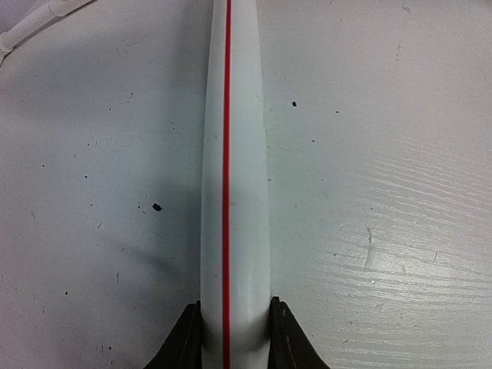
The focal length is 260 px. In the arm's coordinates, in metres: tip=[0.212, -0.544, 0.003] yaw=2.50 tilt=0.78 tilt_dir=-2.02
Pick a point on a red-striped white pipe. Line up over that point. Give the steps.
Red-striped white pipe: pixel (234, 297)
Going straight down, the gripper lands at: (240, 312)
Gap right in the picture ~ -0.001 m
Gap up in the picture ~ 0.006 m
Picture right, in the arm's axes = (cos(yaw), sin(yaw)) = (cos(2.50), sin(2.50)) = (-0.801, 0.598)
Picture up, in the arm's axes = (-sin(yaw), cos(yaw)) = (-0.598, -0.801)
Move = gap right * picture right + gap up * picture up = -0.001 * (-0.801, 0.598) + 0.006 * (-0.598, -0.801) = (-0.003, -0.005) m
New position = tip + move = (0.212, -0.544) + (-0.003, -0.005) = (0.209, -0.549) m
Distance to move = sqrt((-0.003)**2 + (-0.005)**2) = 0.006 m
Lined up before the move (within 0.02 m)? 0.006 < 0.02, so yes
